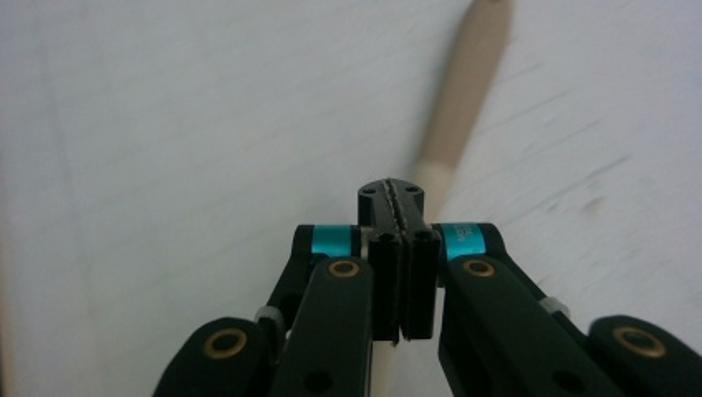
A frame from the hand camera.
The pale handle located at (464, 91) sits 16.6cm from the camera.
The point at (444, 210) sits 14.0cm from the camera.
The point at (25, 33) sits 17.9cm from the camera.
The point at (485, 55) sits 17.6cm from the camera.
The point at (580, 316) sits 12.3cm from the camera.
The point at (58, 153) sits 14.9cm from the camera.
